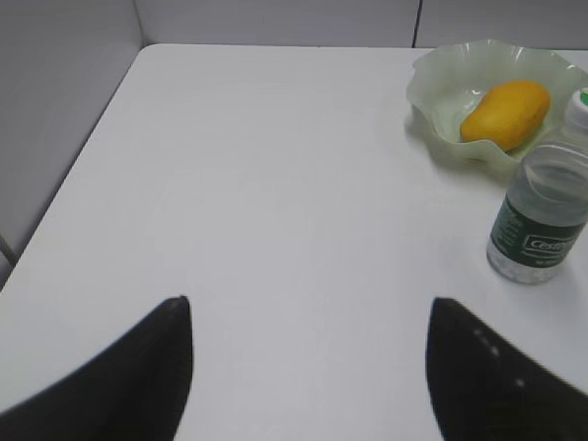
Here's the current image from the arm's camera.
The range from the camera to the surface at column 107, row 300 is 16.1in.
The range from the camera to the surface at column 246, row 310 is 15.7in.
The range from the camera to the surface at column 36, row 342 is 15.1in.
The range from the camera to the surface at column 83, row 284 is 16.5in.
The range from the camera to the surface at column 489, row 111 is 19.7in.
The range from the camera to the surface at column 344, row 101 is 23.5in.
